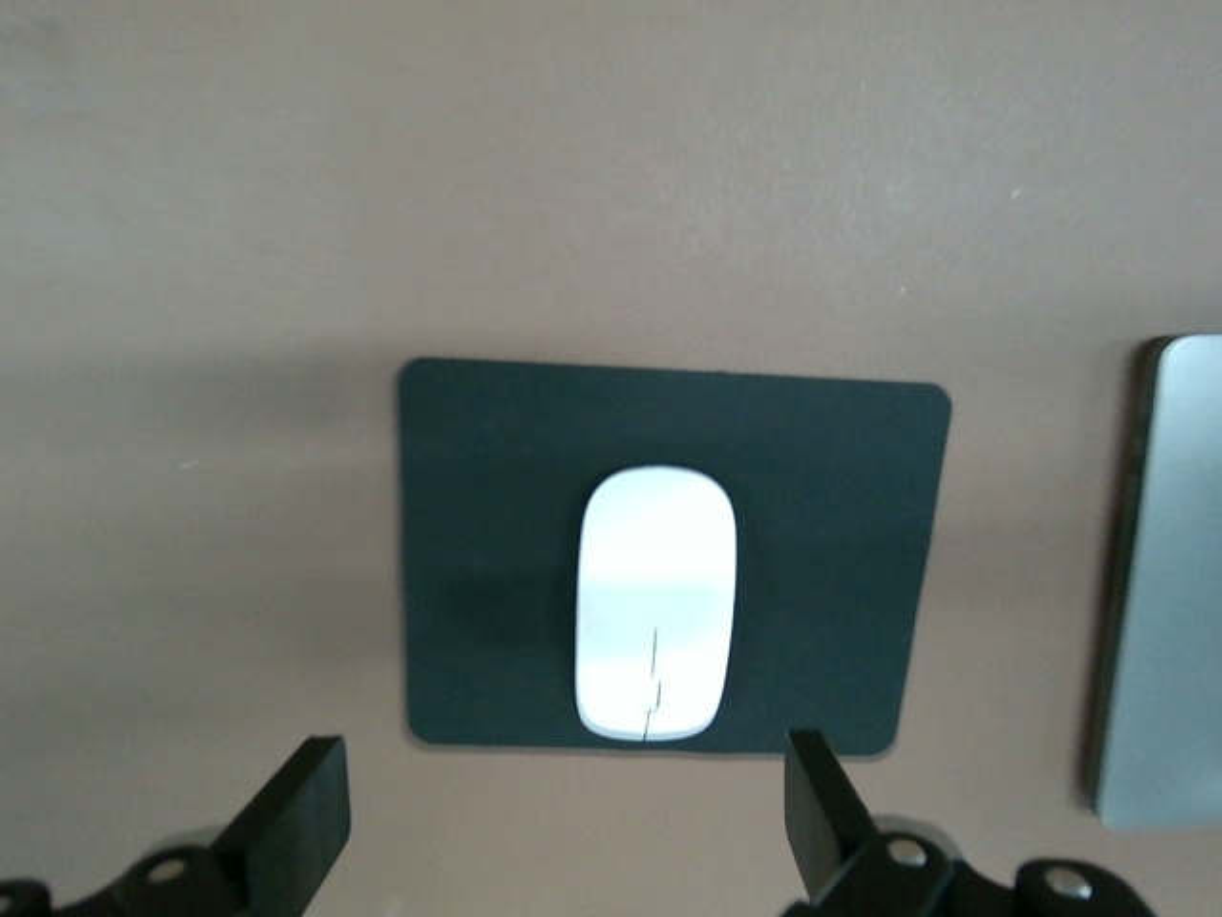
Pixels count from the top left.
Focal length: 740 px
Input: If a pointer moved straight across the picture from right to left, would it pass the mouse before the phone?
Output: no
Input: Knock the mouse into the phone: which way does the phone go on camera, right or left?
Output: right
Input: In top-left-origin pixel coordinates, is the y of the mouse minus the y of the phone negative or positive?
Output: negative
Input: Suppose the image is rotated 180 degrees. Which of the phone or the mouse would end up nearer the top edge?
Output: the phone
